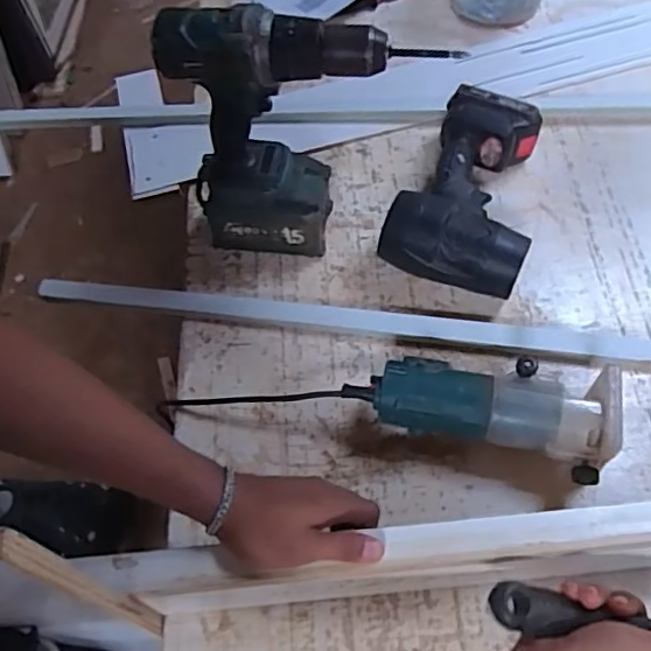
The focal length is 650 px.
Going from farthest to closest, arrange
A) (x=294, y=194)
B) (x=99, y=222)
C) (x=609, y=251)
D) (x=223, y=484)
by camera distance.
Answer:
(x=99, y=222) > (x=609, y=251) > (x=294, y=194) > (x=223, y=484)

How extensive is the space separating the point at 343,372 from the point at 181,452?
0.258m

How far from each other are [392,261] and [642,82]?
48.7 centimetres

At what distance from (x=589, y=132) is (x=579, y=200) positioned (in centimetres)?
12.0

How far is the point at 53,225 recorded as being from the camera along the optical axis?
6.910 ft

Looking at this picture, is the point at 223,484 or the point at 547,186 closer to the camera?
the point at 223,484

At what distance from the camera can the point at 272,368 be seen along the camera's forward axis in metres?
0.710

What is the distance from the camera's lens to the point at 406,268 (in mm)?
729

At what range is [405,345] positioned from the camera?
706mm

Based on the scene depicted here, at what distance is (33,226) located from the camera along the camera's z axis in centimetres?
210.8

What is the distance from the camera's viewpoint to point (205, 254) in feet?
2.601

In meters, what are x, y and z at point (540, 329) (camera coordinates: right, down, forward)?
(0.233, 0.004, 0.699)

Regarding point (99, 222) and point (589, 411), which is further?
point (99, 222)

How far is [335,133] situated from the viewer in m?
0.889

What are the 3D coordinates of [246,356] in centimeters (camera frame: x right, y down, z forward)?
(-8.7, 3.4, 71.8)

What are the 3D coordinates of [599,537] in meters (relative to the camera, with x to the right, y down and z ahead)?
(0.210, 0.163, 0.497)

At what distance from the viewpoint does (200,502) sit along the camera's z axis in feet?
1.571

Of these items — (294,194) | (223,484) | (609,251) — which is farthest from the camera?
(609,251)

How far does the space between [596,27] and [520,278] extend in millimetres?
488

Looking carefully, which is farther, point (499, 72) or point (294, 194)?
point (499, 72)

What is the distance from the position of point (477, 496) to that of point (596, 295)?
0.902ft

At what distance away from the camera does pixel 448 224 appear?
687mm

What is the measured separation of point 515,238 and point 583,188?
20.4 cm
